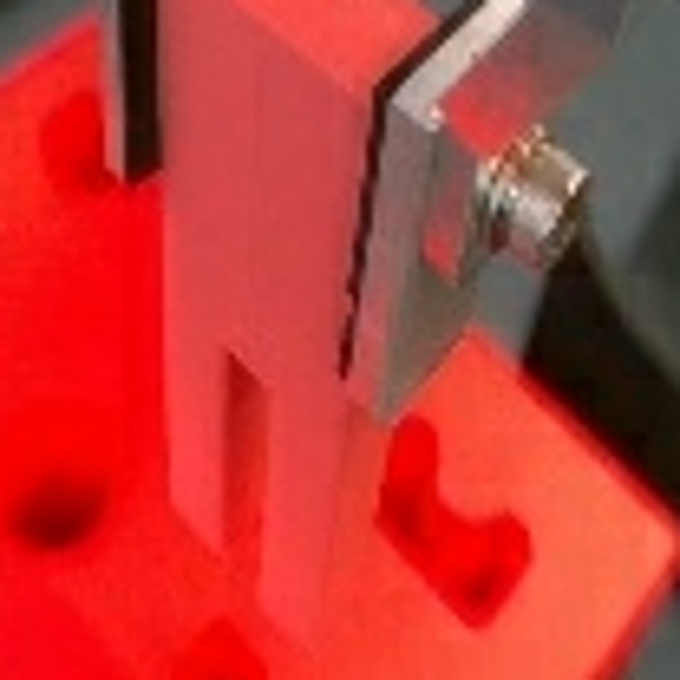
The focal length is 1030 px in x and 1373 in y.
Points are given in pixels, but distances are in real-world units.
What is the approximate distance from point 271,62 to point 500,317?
0.252 meters

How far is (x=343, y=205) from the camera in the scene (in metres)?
0.125

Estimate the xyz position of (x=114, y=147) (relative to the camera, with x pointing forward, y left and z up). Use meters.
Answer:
(0.143, 0.032, 0.020)

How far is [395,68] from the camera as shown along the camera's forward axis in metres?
0.117

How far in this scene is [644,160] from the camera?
419 mm

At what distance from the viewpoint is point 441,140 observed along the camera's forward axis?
109 millimetres

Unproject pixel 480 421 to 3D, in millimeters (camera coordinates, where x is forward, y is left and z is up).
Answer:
(284, -37, -17)

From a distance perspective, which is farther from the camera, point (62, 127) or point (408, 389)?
point (62, 127)

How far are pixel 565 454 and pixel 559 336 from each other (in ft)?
0.135

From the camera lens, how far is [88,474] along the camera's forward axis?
0.923 feet

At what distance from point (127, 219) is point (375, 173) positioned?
19.9 centimetres

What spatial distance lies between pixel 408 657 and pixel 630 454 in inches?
3.97

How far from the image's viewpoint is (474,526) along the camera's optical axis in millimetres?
269

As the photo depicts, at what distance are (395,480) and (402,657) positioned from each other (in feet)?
0.160

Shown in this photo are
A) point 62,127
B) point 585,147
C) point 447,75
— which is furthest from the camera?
point 585,147

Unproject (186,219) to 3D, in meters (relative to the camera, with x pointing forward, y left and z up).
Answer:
(0.149, 0.023, 0.013)

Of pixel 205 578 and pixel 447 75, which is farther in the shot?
pixel 205 578

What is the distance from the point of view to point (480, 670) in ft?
0.810

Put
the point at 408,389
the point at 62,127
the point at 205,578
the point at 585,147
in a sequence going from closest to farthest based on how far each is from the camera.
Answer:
the point at 408,389
the point at 205,578
the point at 62,127
the point at 585,147

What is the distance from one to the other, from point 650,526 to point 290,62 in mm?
185

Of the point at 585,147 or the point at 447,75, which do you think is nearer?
the point at 447,75

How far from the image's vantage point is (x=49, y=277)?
292mm

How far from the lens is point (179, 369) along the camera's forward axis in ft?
0.557
